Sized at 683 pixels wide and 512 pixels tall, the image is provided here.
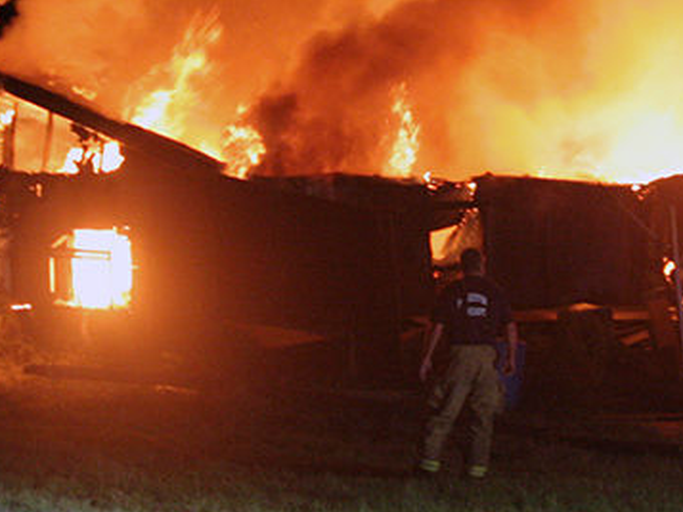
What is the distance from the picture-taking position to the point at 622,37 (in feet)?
97.0

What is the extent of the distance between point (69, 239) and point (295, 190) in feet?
14.6

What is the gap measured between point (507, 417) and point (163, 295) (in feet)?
26.8

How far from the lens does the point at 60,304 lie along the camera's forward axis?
22.0 meters

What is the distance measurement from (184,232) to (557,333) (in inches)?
245

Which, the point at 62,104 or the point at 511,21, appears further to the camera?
the point at 511,21

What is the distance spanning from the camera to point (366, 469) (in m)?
11.4

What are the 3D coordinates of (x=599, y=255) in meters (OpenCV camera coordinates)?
(4.16, -0.01, 22.62)

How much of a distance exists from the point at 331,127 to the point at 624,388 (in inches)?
484

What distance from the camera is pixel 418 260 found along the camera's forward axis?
19.9 meters

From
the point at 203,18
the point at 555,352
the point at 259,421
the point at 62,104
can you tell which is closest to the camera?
the point at 259,421

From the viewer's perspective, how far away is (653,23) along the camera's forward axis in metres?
29.5

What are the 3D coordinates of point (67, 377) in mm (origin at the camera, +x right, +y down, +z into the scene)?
(-3495, 1554, 18847)

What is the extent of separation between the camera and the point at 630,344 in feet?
61.2

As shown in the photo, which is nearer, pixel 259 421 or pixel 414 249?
pixel 259 421

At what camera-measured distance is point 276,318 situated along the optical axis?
2023 cm

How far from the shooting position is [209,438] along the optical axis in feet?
43.4

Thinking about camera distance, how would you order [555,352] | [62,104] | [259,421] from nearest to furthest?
[259,421], [555,352], [62,104]

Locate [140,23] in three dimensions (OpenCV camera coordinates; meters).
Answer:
(-4.05, -4.73, 29.19)

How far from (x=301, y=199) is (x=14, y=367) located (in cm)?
443

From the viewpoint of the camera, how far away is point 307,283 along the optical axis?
65.7 feet

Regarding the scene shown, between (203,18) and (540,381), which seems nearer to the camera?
(540,381)

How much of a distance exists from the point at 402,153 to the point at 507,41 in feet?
11.9
